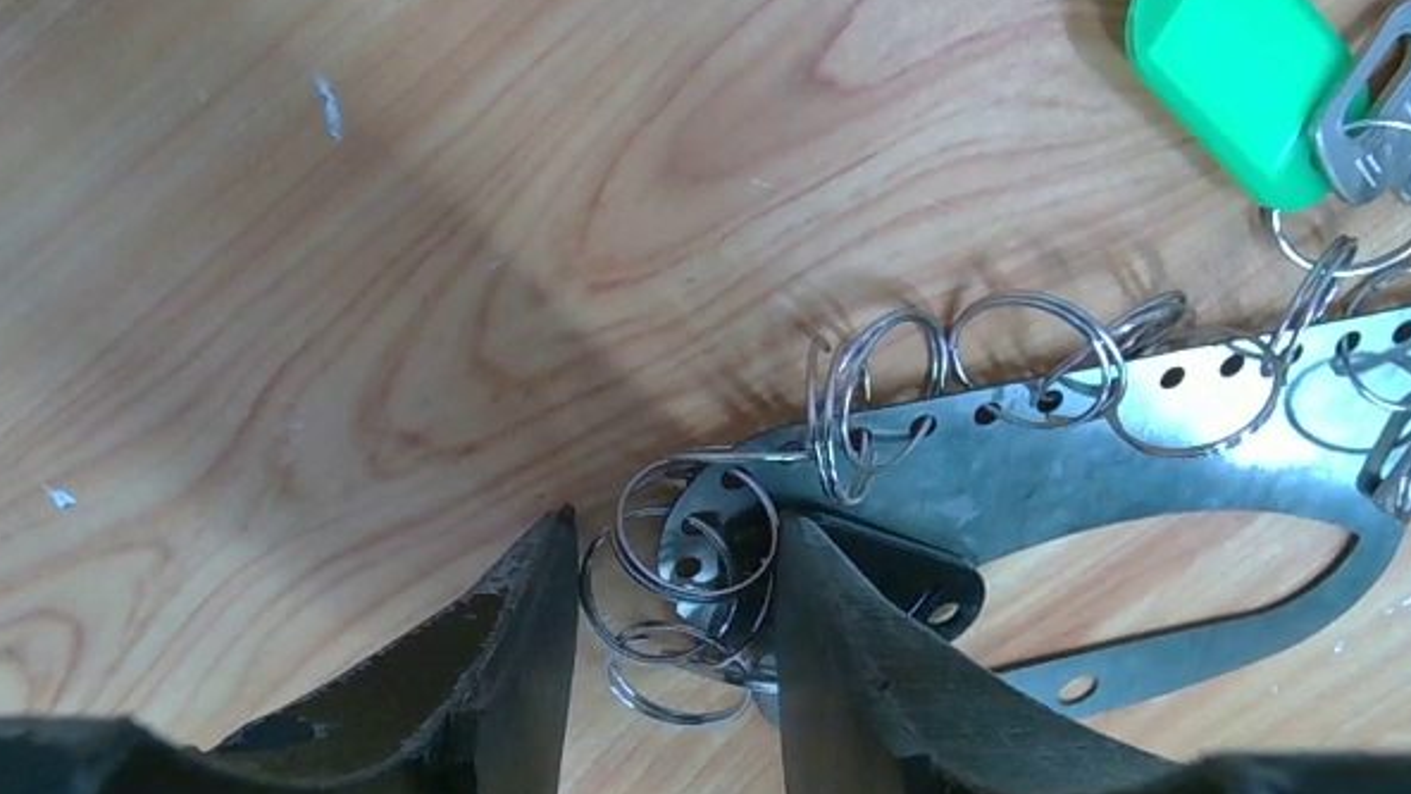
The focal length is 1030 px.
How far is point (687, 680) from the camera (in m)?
0.18
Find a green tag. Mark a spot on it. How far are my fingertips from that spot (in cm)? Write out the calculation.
Where the fingertips would meet: pixel (676, 533), depth: about 14.9 cm
Green tag: pixel (1238, 56), depth: about 12.7 cm
Forward = object depth - fingertip depth = 12.7 - 14.9 = -2.2 cm
Right of the fingertips: about 7.0 cm
Down from the fingertips: about -6.2 cm
Distance = sqrt(forward^2 + right^2 + down^2) = sqrt((-2.2)^2 + 7.0^2 + (-6.2)^2) = 9.6 cm
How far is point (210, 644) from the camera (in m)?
0.15
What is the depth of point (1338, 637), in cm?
20.6
